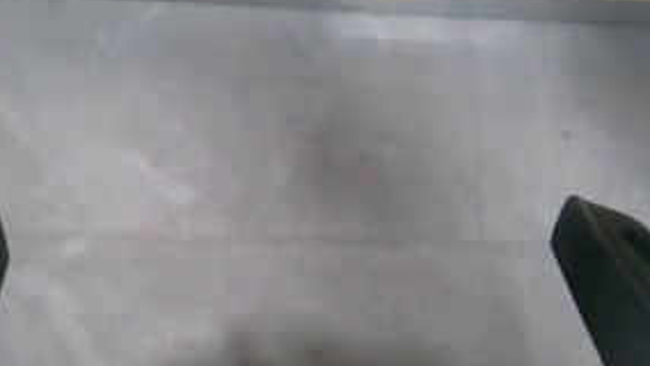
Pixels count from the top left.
**Question:** Quick one: depth of the surface at x=355, y=298? (Unit: centimetres)
**Answer:** About 80.0 cm.

**Question:** Give me the depth of the surface at x=319, y=26. (Unit: centimetres)
**Answer:** About 88.0 cm.

**Question:** How far away from the viewer does the surface at x=241, y=26 sit? (Unit: centimetres)
**Answer:** About 85.5 cm.

**Question:** Where along the depth axis is the surface at x=60, y=181, counting from the camera? (Unit: centimetres)
**Answer:** About 75.4 cm.

